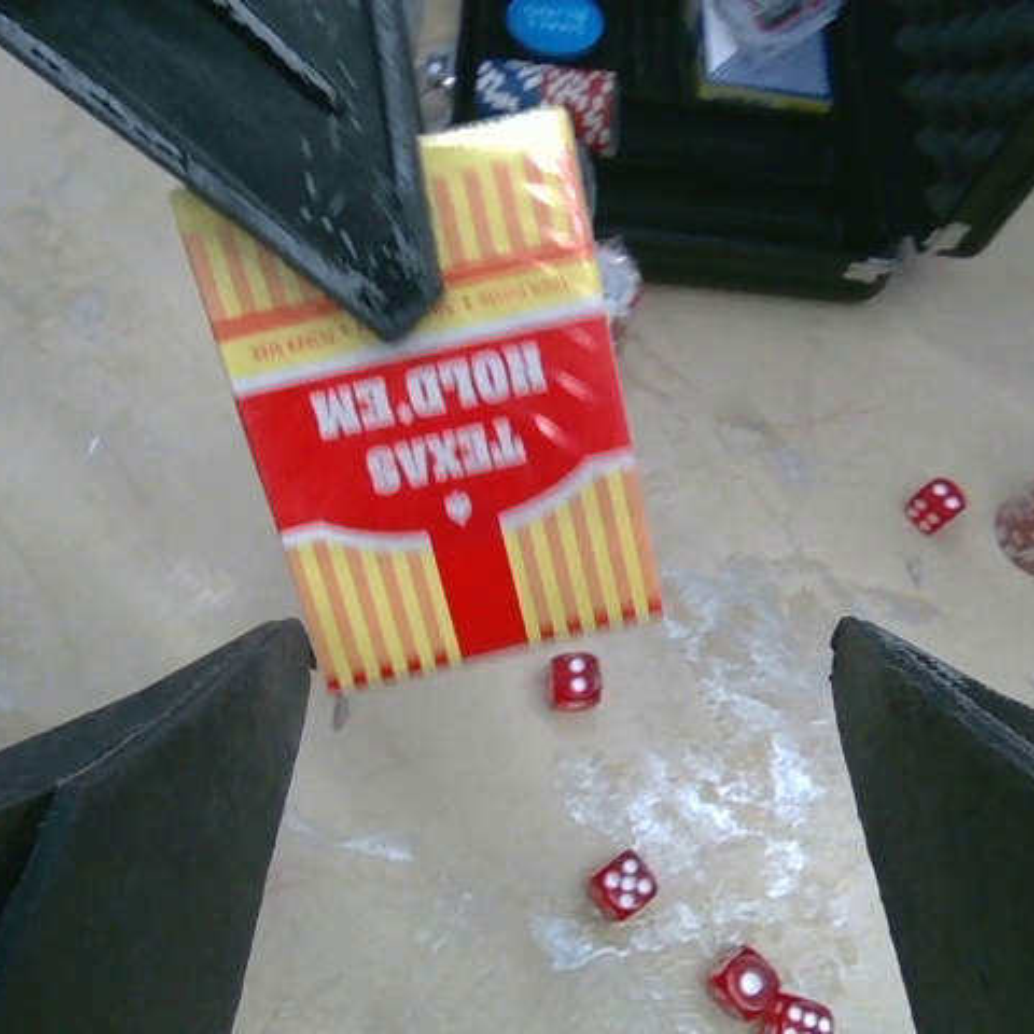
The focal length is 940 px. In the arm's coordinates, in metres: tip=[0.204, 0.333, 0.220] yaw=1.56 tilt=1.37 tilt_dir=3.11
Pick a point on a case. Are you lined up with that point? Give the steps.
Case: at (757, 199)
Where the gripper would land if lowered vertically: (506, 912)
Error right in the picture: about 0.106 m
Error up in the picture: about 0.311 m
Picture right, in the arm's axes = (cos(yaw), sin(yaw)) = (cos(1.56), sin(1.56)) = (0.011, 1.000)
Picture up, in the arm's axes = (-sin(yaw), cos(yaw)) = (-1.000, 0.011)
Move = error right * picture right + error up * picture up = 0.106 * (0.011, 1.000) + 0.311 * (-1.000, 0.011) = (-0.310, 0.109) m
Goal = tip + move = (0.204, 0.333) + (-0.310, 0.109) = (-0.106, 0.442) m
Distance to move = sqrt((-0.310)^2 + 0.109^2) = 0.329 m
Lined up (within 0.02 m)? 0.329 >= 0.02, so no
